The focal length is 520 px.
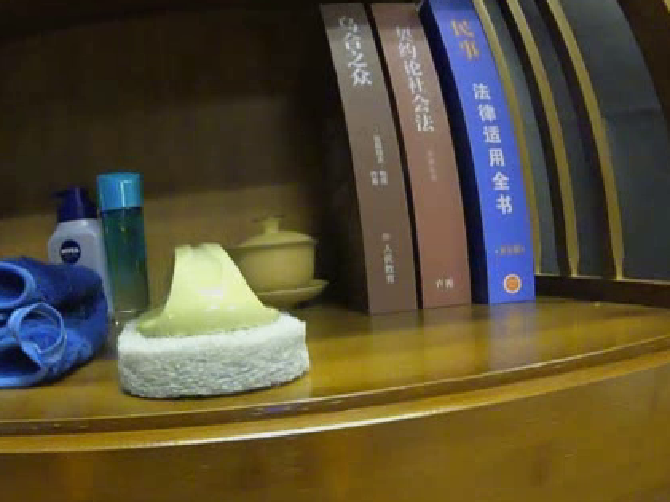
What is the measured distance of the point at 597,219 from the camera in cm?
32.1

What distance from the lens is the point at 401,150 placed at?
380 mm

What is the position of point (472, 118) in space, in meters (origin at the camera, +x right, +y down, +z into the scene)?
(0.104, -0.111, 0.363)

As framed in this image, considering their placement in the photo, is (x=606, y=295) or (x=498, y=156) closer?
(x=606, y=295)

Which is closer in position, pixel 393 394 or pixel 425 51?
pixel 393 394

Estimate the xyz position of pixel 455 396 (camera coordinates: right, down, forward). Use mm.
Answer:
(42, 53, 164)

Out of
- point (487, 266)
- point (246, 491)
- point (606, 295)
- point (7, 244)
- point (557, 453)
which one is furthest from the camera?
point (7, 244)

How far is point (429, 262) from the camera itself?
0.37m

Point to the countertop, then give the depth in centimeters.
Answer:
[452,352], 21.4 centimeters

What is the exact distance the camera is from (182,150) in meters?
0.50

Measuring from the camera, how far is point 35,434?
5.30 inches

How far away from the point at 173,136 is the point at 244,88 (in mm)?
95

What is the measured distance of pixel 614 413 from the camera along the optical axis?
167 mm

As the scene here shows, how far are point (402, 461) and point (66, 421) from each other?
0.349ft

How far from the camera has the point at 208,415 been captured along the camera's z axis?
15.1cm

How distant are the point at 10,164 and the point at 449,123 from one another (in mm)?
419

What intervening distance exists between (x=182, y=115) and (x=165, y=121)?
0.063 feet

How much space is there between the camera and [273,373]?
177mm
